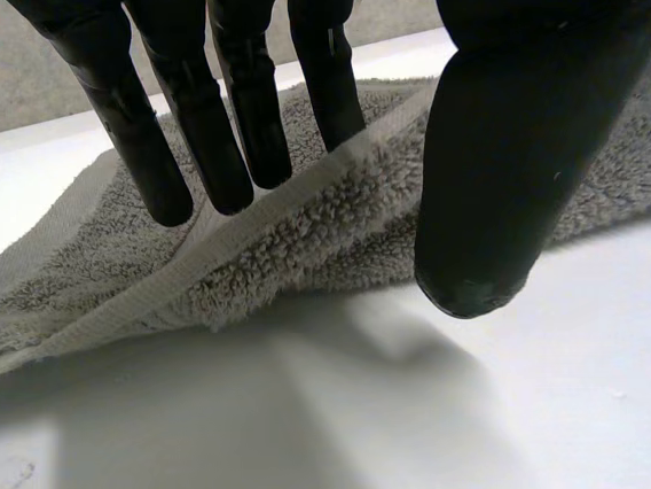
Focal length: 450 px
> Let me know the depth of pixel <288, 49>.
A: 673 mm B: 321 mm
A: 673 mm
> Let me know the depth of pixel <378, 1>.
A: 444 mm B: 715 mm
B: 715 mm
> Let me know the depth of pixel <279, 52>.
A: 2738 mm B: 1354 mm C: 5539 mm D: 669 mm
D: 669 mm
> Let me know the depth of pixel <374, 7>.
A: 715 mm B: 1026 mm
A: 715 mm
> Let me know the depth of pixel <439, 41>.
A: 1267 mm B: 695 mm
B: 695 mm
